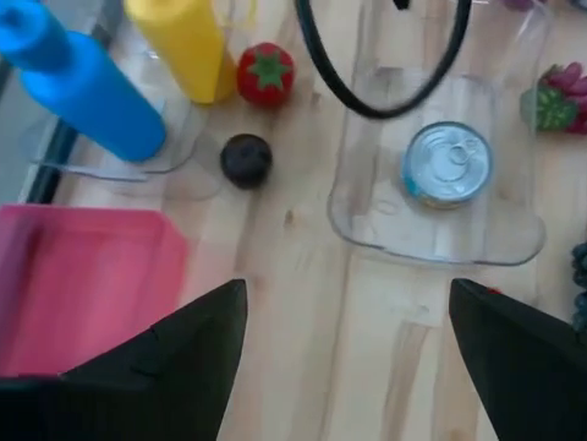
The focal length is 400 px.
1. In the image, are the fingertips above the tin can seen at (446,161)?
no
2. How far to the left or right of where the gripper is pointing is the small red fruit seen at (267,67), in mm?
left 62 millimetres
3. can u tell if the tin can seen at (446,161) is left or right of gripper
right
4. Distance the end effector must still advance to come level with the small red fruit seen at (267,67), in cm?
34.9 centimetres
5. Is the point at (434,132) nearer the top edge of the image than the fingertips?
yes
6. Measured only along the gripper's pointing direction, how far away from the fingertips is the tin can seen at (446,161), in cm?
30.0 centimetres
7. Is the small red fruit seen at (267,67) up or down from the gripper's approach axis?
up
